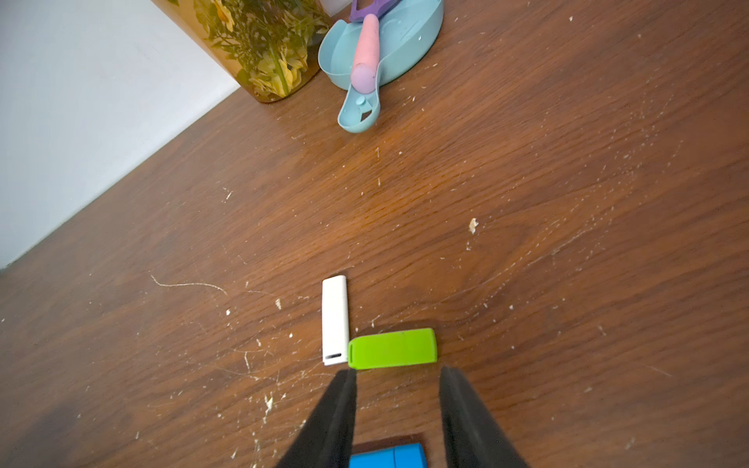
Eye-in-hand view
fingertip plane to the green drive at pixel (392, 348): 2.2 in
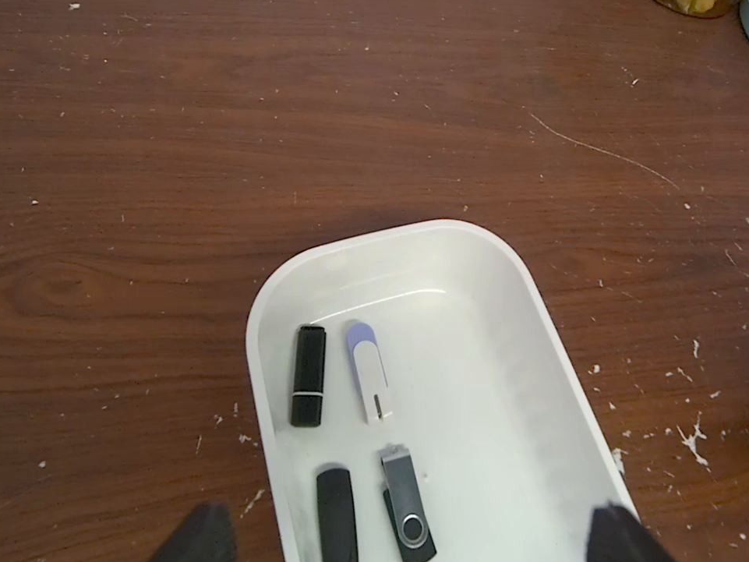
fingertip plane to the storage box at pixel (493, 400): 7.3 in
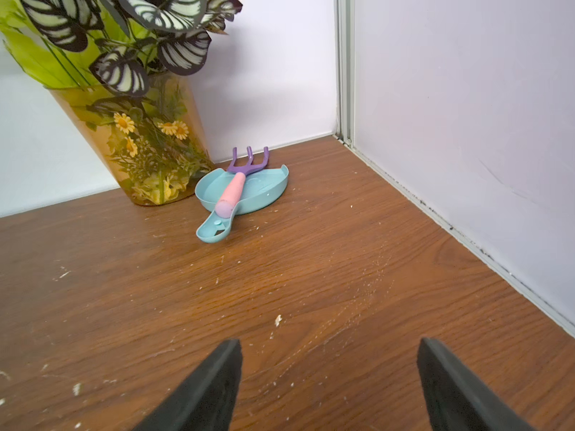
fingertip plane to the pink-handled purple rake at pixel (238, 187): 11.5 in
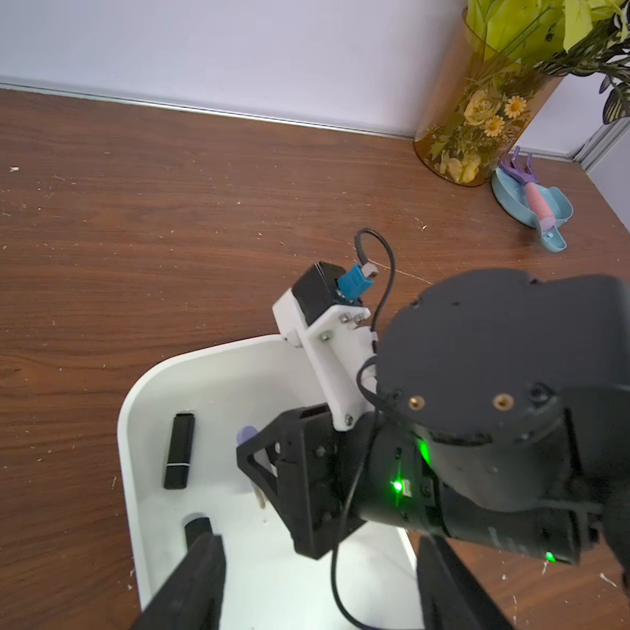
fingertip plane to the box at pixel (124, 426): 4.5 in
